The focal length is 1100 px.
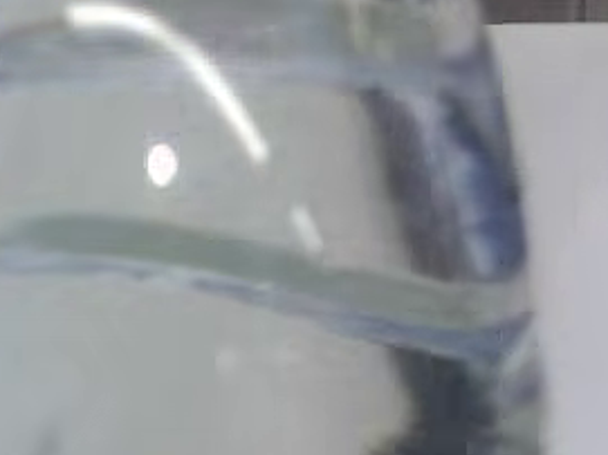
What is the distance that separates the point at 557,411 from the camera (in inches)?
20.67

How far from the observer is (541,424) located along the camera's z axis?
502mm

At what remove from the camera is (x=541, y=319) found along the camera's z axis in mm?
571

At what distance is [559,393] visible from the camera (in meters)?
0.534

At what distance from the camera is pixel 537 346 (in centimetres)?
54.0

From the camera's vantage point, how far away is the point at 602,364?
1.791 ft
